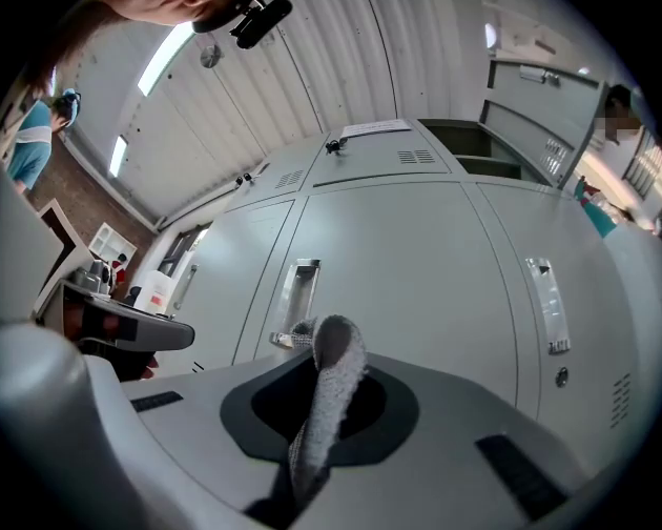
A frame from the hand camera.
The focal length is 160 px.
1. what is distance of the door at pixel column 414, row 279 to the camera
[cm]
14.8 centimeters
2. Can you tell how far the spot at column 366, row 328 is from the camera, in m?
0.138 meters
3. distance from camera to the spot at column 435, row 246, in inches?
6.2 inches
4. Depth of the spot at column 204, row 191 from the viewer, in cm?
198.5 centimeters
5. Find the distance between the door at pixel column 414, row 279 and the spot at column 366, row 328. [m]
0.068 meters
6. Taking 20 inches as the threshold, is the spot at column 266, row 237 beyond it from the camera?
No
